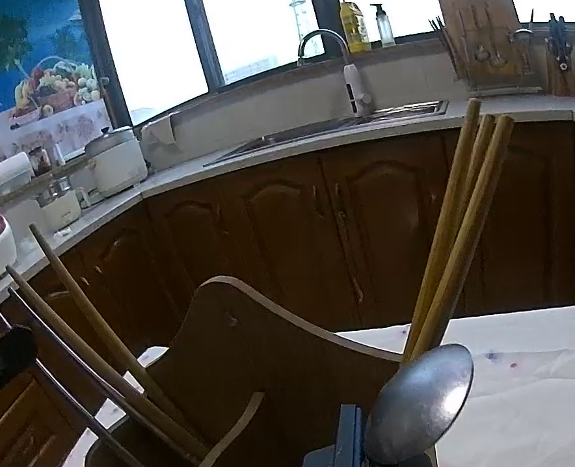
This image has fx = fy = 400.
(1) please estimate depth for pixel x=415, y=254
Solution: 117.0 centimetres
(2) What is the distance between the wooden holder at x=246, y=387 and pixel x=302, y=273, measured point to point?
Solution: 118.0 centimetres
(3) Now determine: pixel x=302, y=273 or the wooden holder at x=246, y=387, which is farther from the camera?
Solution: Pixel x=302, y=273
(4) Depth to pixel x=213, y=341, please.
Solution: 16.4 centimetres
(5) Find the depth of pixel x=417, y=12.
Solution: 145.6 centimetres
